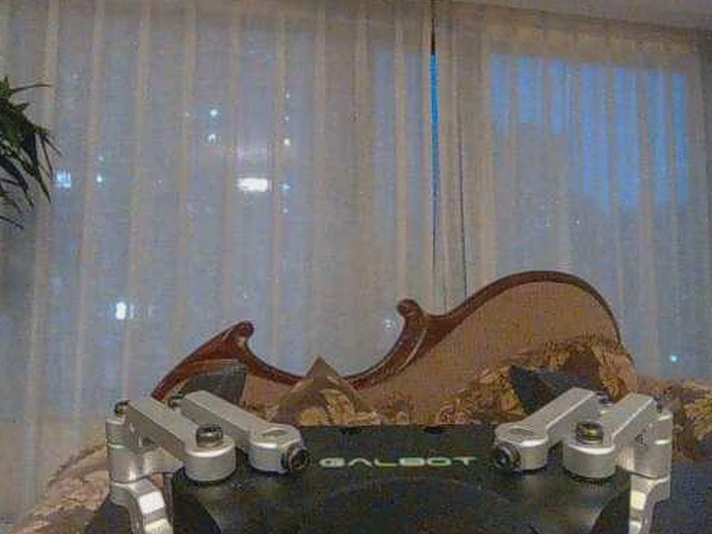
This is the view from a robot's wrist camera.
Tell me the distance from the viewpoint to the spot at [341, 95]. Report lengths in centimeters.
260.6 cm
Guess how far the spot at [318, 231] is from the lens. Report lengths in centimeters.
258.7 cm
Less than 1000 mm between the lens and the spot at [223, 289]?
nope
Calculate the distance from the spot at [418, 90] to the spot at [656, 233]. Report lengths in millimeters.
1432 mm
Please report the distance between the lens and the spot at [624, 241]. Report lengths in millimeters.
2881 mm
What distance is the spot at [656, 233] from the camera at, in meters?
2.915 m
